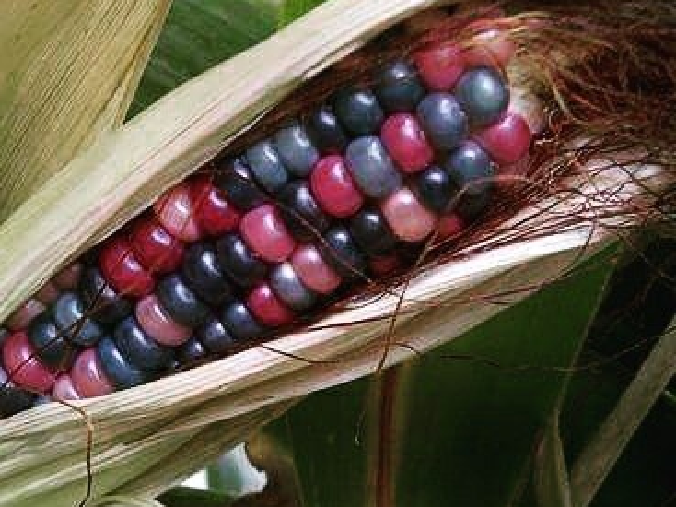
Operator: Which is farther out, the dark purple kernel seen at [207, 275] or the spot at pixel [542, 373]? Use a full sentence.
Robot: Of the dark purple kernel seen at [207, 275] and the spot at pixel [542, 373], the camera is farther from the spot at pixel [542, 373].
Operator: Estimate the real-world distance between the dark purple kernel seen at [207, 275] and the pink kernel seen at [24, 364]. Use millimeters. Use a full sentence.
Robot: The Euclidean distance from the dark purple kernel seen at [207, 275] to the pink kernel seen at [24, 364] measures 33 millimeters.
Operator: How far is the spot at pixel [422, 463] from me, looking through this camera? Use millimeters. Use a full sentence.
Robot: The camera's distance to the spot at pixel [422, 463] comes out to 408 millimeters.
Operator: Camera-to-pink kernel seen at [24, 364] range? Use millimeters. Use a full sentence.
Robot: Judging by eye, the pink kernel seen at [24, 364] is 352 millimeters from the camera.
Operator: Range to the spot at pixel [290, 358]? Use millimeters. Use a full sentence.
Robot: From the lens, the spot at pixel [290, 358] is about 337 millimeters away.
